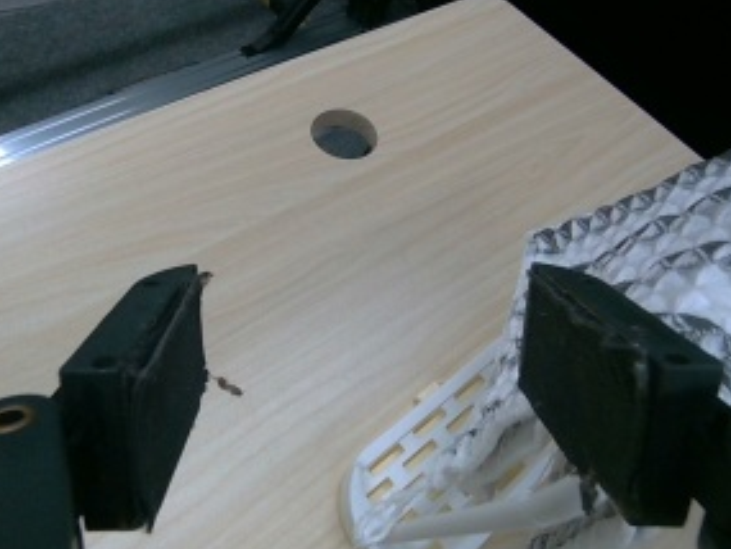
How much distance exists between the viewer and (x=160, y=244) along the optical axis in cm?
32.4

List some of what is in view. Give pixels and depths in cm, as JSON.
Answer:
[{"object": "cloth", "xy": [714, 229], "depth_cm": 17.7}]

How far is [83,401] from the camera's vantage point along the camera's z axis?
0.207 feet

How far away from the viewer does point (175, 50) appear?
127.7 centimetres

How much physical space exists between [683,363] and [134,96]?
1.29 metres

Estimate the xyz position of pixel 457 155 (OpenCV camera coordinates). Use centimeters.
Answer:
(6.7, -8.8, 41.4)

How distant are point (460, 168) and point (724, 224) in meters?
0.24

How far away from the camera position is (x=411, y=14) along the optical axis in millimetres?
1421

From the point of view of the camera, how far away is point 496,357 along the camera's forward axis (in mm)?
312

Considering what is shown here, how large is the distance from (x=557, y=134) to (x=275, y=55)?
3.393 ft

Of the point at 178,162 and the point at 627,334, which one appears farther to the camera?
the point at 178,162

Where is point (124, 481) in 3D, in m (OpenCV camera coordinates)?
(-0.030, 0.025, 0.066)

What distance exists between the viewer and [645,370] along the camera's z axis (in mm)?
69

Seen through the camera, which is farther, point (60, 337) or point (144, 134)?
point (144, 134)

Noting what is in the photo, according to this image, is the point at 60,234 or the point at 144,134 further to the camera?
the point at 144,134

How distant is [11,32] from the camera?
1.19 m

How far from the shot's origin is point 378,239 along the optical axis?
0.36m

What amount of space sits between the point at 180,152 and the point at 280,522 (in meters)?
0.24
